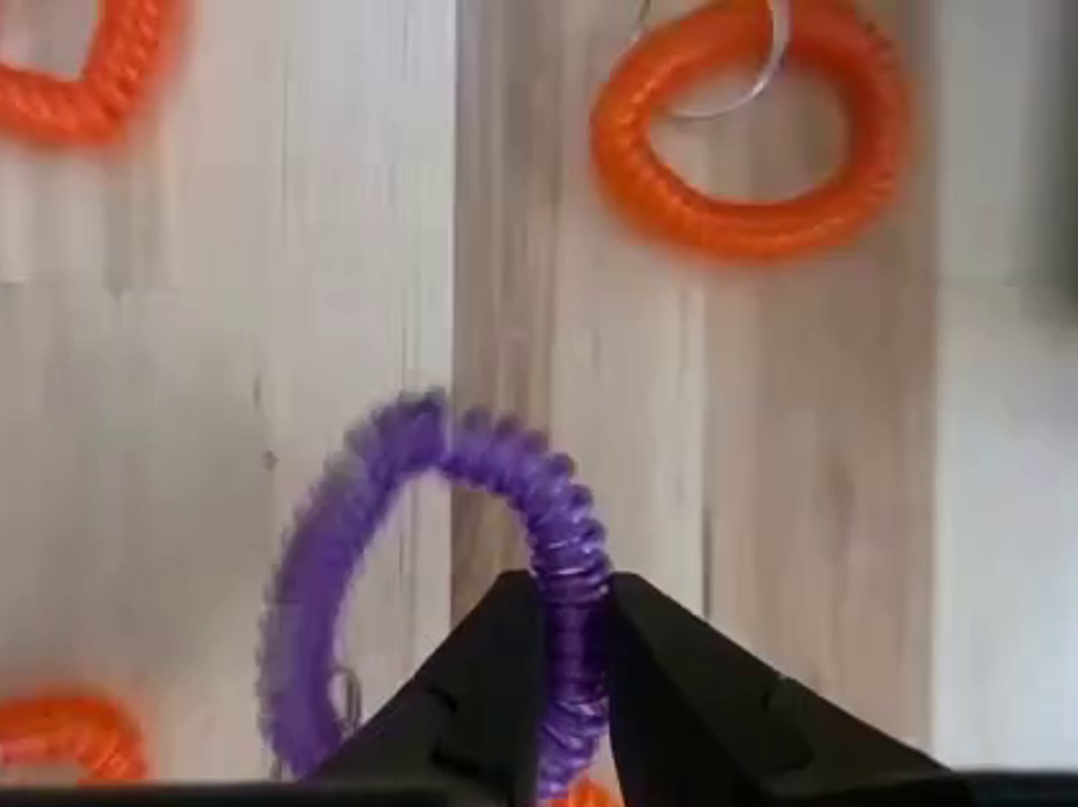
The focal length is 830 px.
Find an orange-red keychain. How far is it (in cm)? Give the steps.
Location: (769, 231)
Endpoints: (592, 130), (910, 130)
Span in pixels = 910 - 592 = 318 px
True span ~ 5.7 cm
Depth = focal length * true span / span in pixels = 830 * 5.7 / 318 = 14.9 cm
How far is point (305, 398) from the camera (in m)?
0.14
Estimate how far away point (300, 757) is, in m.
0.13
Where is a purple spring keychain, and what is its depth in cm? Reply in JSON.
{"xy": [387, 436], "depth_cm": 13.4}
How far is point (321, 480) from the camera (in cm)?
13.9
